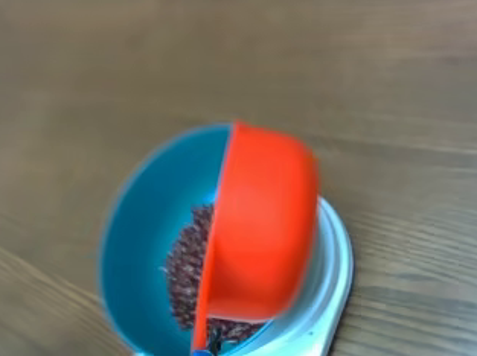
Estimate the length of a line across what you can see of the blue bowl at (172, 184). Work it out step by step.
Real size ~ 15.5 cm
Edge pixels: (136, 349), (175, 138)
Apparent size = sqrt((175 - 136)**2 + (349 - 138)**2) = 215 px
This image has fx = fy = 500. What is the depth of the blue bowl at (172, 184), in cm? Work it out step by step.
Distance = focal length * real size / apparent size = 500 * 15.5 / 215 = 36.0 cm
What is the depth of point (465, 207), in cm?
34.8
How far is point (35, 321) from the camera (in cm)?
53.3
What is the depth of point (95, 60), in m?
0.64
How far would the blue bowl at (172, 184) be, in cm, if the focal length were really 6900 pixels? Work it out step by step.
Distance = focal length * real size / apparent size = 6900 * 15.5 / 215 = 497.4 cm
